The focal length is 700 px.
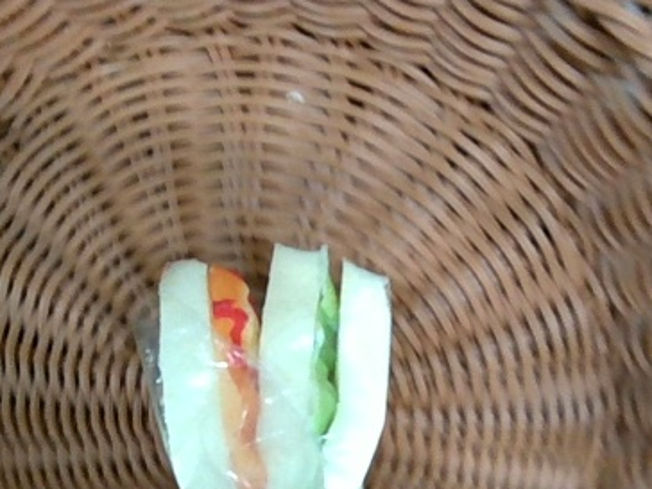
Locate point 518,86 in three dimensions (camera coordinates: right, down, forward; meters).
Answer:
(0.049, -0.039, 0.180)

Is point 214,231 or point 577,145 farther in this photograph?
point 214,231

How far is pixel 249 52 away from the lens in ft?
0.646

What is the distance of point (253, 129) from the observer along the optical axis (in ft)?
0.655

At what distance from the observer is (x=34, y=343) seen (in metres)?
0.213

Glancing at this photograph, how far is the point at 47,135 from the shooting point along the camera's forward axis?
8.02 inches

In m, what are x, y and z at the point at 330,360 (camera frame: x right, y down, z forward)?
(0.001, 0.028, 0.165)

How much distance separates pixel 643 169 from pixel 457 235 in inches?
2.01

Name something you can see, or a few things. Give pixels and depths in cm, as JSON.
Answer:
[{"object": "sandwich", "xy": [273, 405], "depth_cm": 15.0}, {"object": "basket", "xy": [615, 244], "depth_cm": 18.8}]

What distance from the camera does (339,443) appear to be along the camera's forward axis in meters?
0.153

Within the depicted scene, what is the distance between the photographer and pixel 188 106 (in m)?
0.200

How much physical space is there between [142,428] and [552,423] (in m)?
0.126

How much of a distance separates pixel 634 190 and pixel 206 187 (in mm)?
114

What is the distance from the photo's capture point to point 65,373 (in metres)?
0.213

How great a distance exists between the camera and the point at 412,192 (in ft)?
0.648

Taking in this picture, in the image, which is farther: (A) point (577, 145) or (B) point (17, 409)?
(B) point (17, 409)

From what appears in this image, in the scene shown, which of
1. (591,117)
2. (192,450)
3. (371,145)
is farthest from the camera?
(371,145)
